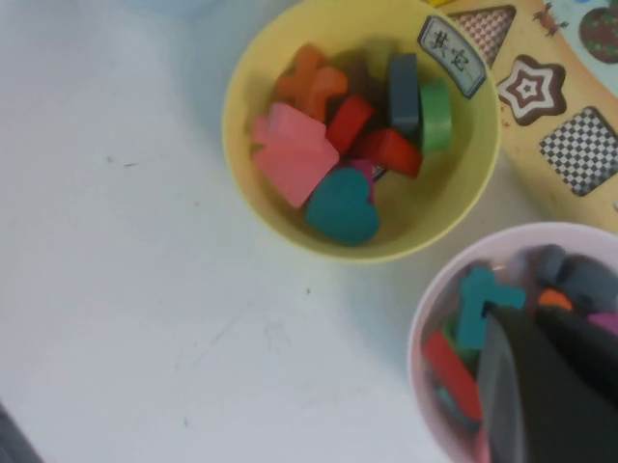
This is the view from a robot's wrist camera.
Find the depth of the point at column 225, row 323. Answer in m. 0.293 m
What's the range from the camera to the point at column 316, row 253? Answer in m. 0.251 m
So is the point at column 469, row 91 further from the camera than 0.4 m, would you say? No
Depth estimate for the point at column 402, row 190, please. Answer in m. 0.288 m
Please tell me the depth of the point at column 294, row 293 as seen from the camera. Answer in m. 0.292 m
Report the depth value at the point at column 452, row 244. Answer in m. 0.286 m
